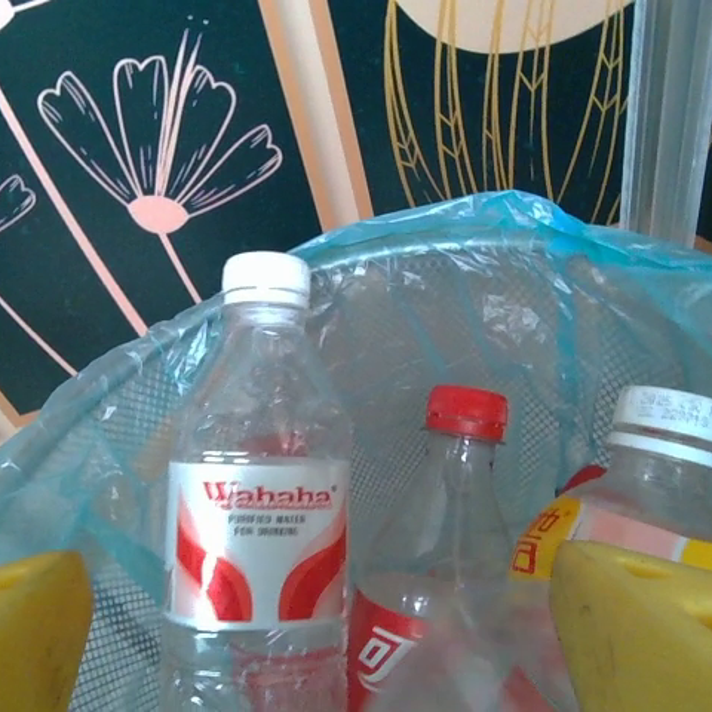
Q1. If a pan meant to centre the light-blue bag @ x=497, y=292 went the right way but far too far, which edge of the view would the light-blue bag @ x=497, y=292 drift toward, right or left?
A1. left

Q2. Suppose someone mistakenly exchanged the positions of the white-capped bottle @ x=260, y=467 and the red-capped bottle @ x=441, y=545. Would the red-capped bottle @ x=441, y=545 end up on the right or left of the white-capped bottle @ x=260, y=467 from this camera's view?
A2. left

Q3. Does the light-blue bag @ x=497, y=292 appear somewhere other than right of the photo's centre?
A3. no

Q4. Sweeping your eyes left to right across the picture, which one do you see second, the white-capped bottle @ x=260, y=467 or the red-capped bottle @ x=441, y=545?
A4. the red-capped bottle

